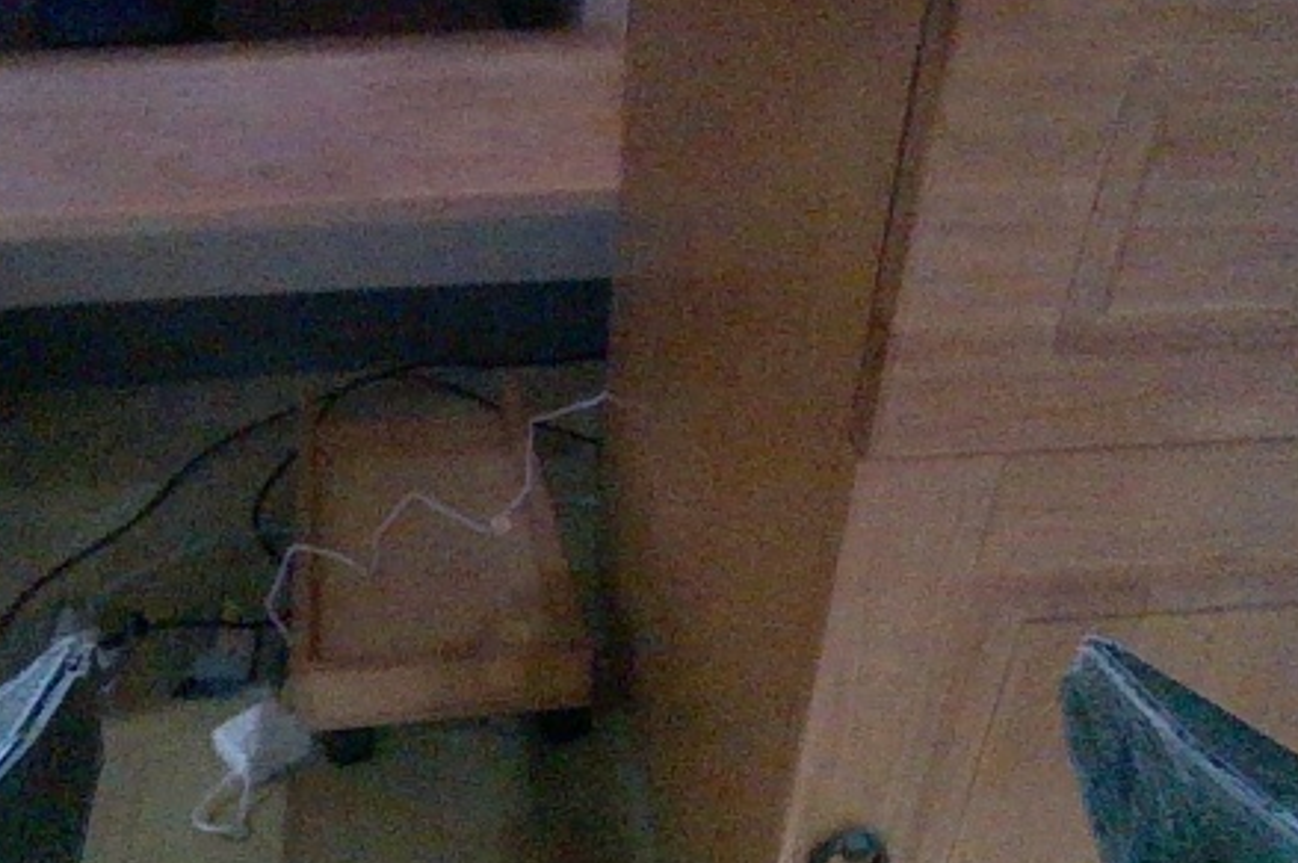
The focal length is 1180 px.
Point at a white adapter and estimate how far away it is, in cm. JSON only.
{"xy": [249, 749], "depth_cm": 101.6}
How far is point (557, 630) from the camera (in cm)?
105.1
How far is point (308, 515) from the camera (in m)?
1.209
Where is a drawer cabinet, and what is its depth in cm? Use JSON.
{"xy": [1127, 438], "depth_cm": 45.3}
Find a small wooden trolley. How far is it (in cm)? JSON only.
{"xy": [433, 557], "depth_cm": 115.8}
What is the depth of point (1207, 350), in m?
0.431
